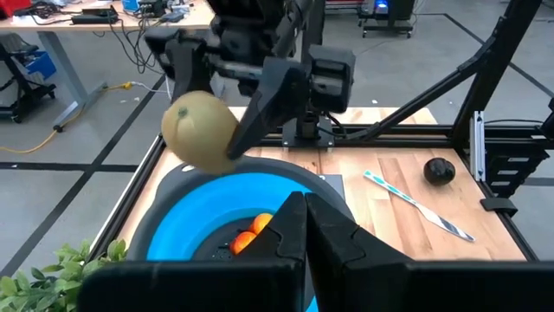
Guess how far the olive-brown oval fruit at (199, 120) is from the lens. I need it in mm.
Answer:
175 mm
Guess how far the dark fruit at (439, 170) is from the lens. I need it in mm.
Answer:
567 mm
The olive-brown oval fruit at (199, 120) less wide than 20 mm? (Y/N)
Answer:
N
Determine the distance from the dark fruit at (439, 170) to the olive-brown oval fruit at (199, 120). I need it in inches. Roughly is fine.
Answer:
21 in
